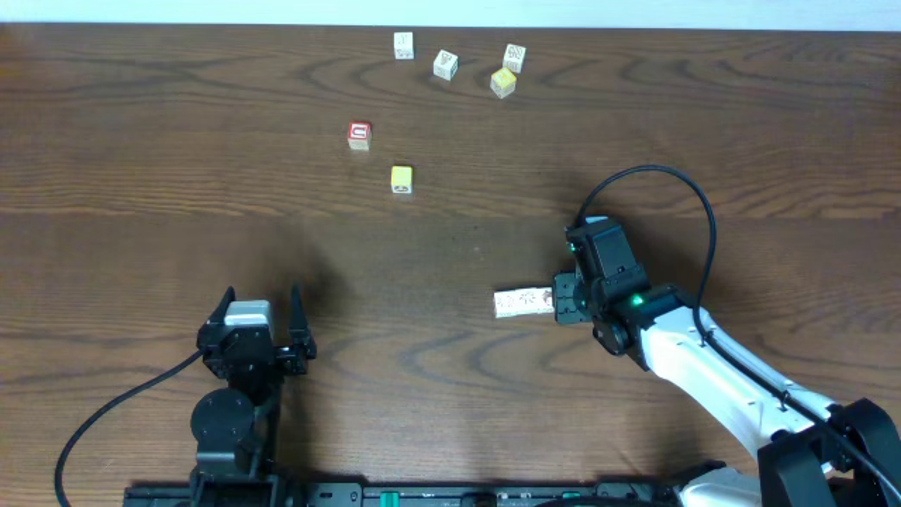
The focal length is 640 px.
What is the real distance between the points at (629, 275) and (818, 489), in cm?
29.1
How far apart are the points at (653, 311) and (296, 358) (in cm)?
37.5
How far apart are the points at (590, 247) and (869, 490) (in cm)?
32.5
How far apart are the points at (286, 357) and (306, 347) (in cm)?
3.7
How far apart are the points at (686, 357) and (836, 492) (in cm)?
14.5
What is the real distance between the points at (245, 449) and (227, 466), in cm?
3.3
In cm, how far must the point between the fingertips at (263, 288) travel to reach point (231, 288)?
3.6
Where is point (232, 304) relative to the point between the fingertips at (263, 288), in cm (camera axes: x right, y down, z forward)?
-3.5, 2.0, -0.5
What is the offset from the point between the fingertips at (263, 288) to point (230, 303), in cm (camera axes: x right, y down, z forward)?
-3.7, 1.8, -0.8
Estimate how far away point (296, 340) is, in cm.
72.1
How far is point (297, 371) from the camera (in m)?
0.734
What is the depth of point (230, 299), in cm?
74.5
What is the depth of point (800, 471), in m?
0.427
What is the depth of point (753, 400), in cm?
48.9
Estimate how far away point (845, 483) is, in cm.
48.3
